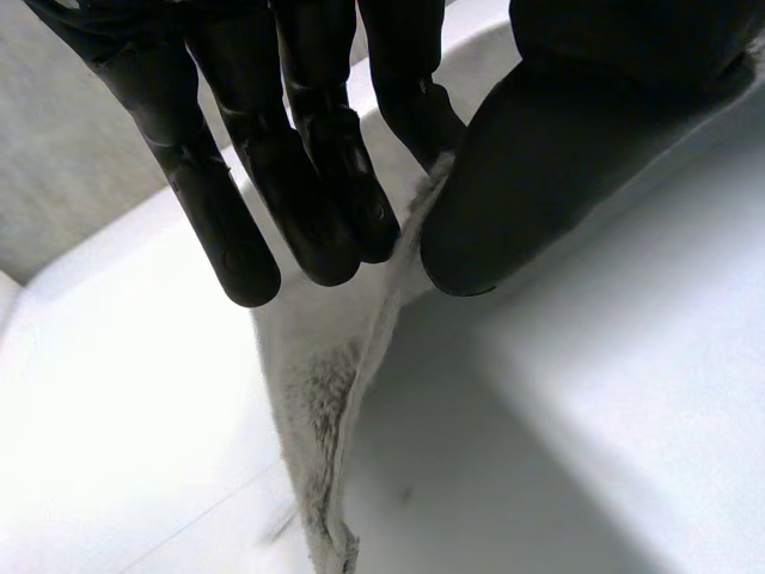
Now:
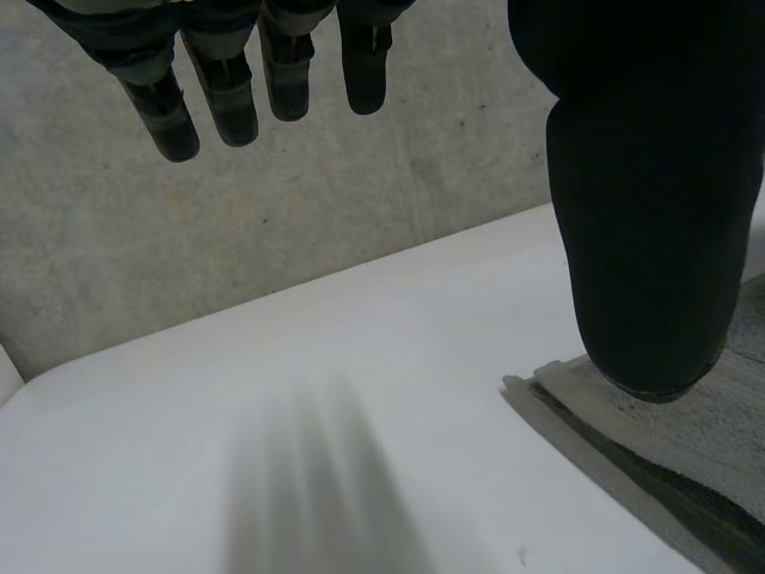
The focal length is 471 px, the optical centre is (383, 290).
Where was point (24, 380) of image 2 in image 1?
[21, 285]
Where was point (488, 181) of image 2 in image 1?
out of view
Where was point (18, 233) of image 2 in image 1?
out of view
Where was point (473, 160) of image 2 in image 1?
out of view
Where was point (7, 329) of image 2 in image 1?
out of view
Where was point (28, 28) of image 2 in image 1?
out of view
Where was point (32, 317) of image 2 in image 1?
[1, 224]
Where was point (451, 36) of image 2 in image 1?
out of view
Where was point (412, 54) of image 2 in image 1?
out of view
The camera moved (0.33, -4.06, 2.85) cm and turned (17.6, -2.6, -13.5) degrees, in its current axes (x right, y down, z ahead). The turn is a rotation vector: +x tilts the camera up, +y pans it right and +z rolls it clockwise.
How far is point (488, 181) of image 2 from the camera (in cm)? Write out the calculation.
Same point in image 1: out of view, so can't triangulate
Estimated depth ~ 71.1 cm
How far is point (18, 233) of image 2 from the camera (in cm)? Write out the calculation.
Same point in image 1: out of view, so can't triangulate
Estimated depth ~ 56.7 cm
